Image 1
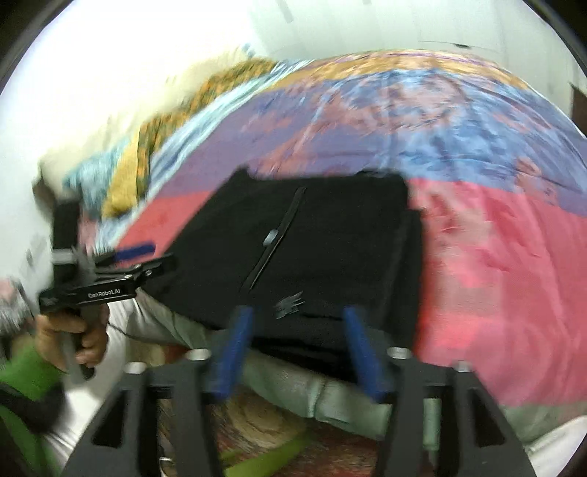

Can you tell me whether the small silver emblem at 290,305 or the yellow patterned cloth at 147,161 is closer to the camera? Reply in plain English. Between the small silver emblem at 290,305 and the yellow patterned cloth at 147,161, the lens is nearest to the small silver emblem.
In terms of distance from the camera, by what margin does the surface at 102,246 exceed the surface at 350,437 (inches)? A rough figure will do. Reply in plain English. The depth of the surface at 102,246 exceeds that of the surface at 350,437 by 6 inches.
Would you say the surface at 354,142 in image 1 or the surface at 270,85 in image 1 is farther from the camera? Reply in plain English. Measured from the camera, the farther of the surface at 354,142 in image 1 and the surface at 270,85 in image 1 is the surface at 270,85 in image 1.
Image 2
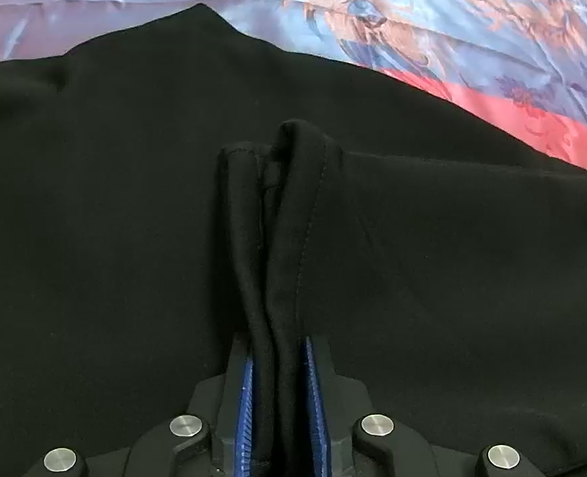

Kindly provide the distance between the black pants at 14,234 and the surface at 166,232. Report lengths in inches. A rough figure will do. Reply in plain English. The vector from the black pants at 14,234 to the surface at 166,232 has a length of 2 inches.
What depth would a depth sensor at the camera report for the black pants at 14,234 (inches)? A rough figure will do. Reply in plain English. The z-distance from the camera to the black pants at 14,234 is 5 inches.
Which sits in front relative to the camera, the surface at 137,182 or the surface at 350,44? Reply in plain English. In the depth comparison of the surface at 137,182 and the surface at 350,44, the closer one is the surface at 137,182.
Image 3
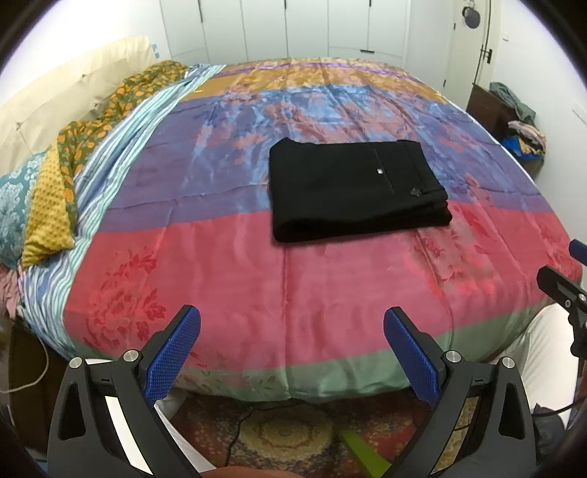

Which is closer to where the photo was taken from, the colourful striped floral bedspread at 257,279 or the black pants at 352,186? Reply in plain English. From the camera's viewpoint, the closer of the colourful striped floral bedspread at 257,279 and the black pants at 352,186 is the colourful striped floral bedspread.
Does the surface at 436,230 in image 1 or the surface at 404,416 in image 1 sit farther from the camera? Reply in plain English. In terms of distance to the camera, between the surface at 436,230 in image 1 and the surface at 404,416 in image 1 the larger belongs to the surface at 436,230 in image 1.
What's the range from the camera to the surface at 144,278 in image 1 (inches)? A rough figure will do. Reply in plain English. The depth at the surface at 144,278 in image 1 is 8 inches.
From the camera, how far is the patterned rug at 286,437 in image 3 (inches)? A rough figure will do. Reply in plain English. From where the picture was taken, the patterned rug at 286,437 in image 3 is about 19 inches away.
